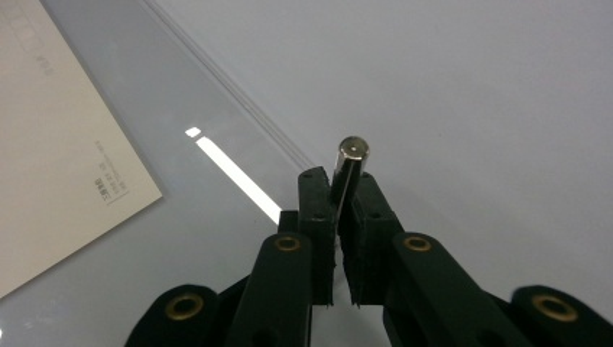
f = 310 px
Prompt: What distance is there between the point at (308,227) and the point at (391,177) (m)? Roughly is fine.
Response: 0.07 m.

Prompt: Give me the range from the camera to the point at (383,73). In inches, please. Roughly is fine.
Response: 6 in.

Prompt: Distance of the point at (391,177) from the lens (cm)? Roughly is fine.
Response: 13 cm.

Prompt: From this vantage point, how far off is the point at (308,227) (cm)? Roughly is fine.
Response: 8 cm.

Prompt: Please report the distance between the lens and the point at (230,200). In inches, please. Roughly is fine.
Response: 5 in.

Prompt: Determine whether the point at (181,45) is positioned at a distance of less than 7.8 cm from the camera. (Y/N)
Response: N.

